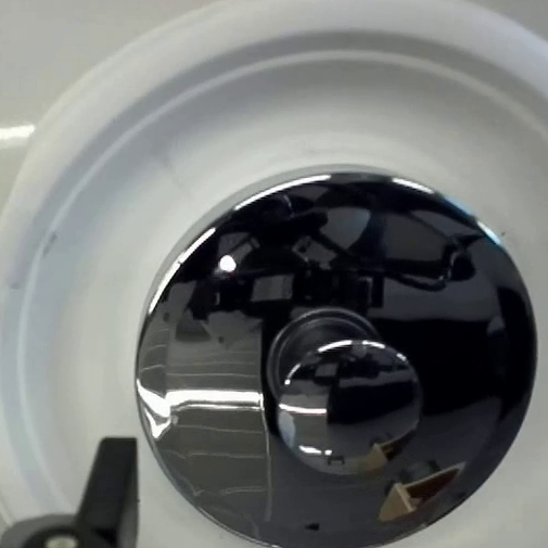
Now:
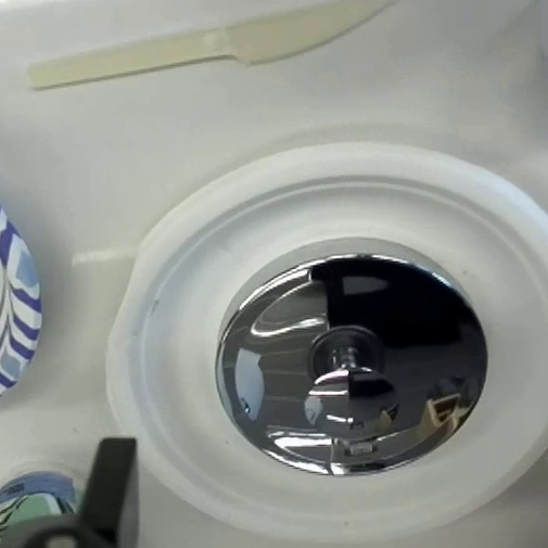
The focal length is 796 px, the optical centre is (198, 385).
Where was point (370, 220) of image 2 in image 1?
[379, 137]
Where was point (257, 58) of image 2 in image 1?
out of view
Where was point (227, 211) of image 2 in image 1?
[177, 77]
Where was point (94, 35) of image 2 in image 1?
out of view
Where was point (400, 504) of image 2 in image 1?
out of view
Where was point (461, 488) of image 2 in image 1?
out of view
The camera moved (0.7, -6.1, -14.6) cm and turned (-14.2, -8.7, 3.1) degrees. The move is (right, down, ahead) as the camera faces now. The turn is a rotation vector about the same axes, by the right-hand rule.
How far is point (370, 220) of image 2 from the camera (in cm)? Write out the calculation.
In image 1: (379, 137)
Lens distortion: small
With the camera's turn undone = (379, 137) rotated by (14.2, 8.7, -3.1) degrees = (522, -139)
Parallax in y = -139 - 220 = -359 px
Pixels from centre = -139 - 385 = -524 px
Depth = (focal length * move down - pixels from centre * move ahead) / parallax = (796 * (-6.1) - (-524) * (-14.6)) / (-359) = (-4855.6 - 7650.4) / (-359) = -12506 / (-359) = 34.8 cm
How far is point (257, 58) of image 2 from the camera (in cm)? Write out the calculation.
In image 1: out of view, so can't triangulate
Depth: about 31.6 cm
